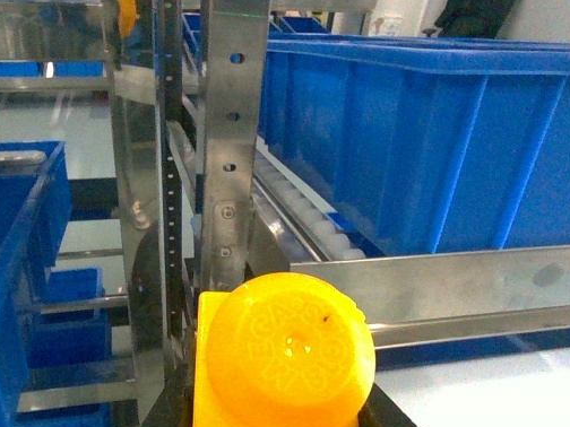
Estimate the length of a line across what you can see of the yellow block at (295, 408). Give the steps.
Real size ≈ 2.7 cm
Opposite edges: (193, 405), (357, 411)
Apparent size = √((357 − 193)² + (411 − 405)²) = 164 px
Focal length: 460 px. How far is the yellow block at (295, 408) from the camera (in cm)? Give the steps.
Distance = focal length × real size / apparent size = 460 × 2.7 / 164 = 7.6 cm
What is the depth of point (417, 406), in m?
0.48
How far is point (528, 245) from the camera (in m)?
0.41
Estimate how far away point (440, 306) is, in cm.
42.2
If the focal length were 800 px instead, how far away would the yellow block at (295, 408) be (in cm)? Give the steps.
Distance = focal length × real size / apparent size = 800 × 2.7 / 164 = 13.2 cm
